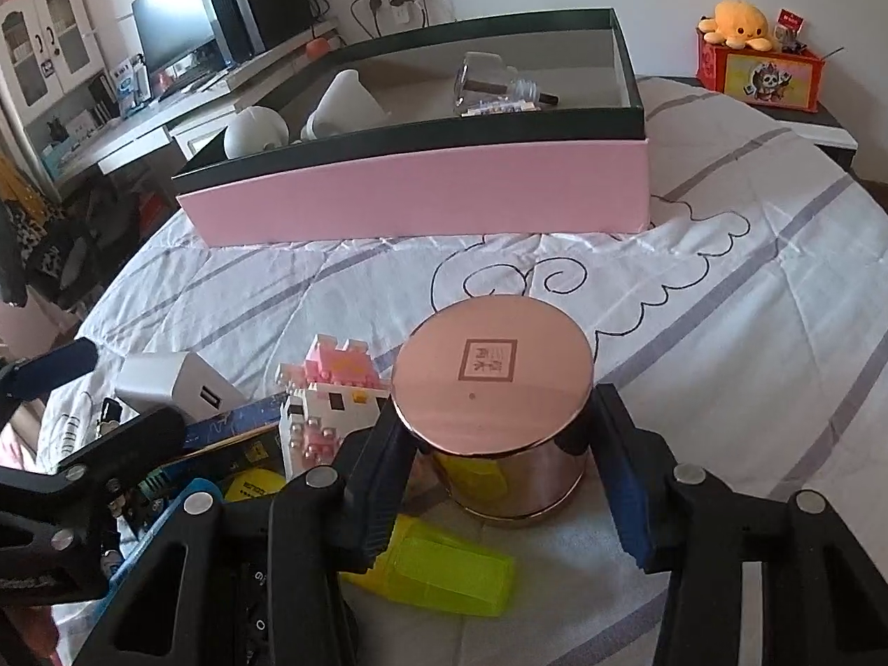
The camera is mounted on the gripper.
The real width of the rose-gold lid is roughly 4.4cm.
The distance separating the yellow highlighter near (426, 567) and the rose-gold lid near (492, 374) is roughly 5.4cm.
